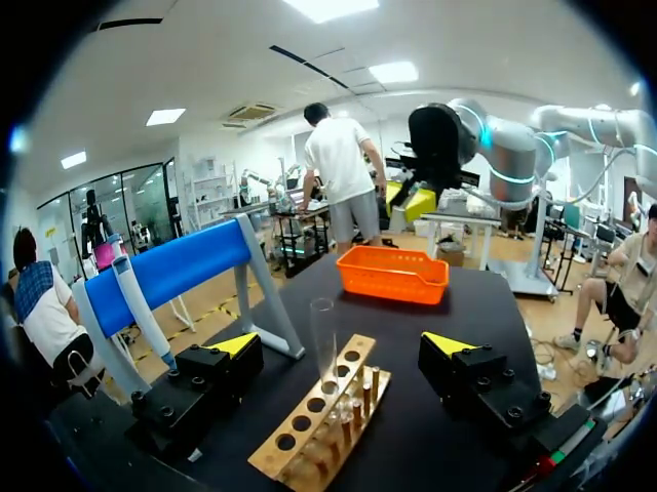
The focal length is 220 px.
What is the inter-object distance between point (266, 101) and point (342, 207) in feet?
9.956

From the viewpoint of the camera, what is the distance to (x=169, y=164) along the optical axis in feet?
12.389

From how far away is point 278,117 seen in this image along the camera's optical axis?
3.893 meters

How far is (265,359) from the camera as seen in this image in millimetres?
378

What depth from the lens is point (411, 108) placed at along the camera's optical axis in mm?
3566

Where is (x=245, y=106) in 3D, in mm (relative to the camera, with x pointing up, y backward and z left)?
(2655, -2935, 1634)

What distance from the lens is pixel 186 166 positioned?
3.446 m

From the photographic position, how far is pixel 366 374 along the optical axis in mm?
321

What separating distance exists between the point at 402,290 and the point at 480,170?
5.079 meters

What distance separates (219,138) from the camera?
3948 mm

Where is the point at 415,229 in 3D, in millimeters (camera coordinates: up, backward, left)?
(445, -3481, -1291)

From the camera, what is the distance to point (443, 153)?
23.5cm

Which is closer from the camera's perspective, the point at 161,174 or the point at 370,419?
the point at 370,419

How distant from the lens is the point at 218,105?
252.4 centimetres

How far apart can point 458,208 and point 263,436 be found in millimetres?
2122

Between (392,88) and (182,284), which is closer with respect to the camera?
(182,284)

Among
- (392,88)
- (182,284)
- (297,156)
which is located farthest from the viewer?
(297,156)

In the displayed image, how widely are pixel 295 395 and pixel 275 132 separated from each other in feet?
20.007

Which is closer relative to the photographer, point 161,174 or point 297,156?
point 161,174

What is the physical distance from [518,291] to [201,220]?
5.251 m

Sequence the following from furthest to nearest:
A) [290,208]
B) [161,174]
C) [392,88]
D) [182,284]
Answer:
[161,174] > [392,88] > [290,208] > [182,284]

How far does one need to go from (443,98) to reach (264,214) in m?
4.532

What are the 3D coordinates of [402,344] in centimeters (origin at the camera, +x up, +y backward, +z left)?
(-17.7, -39.3, -12.8)
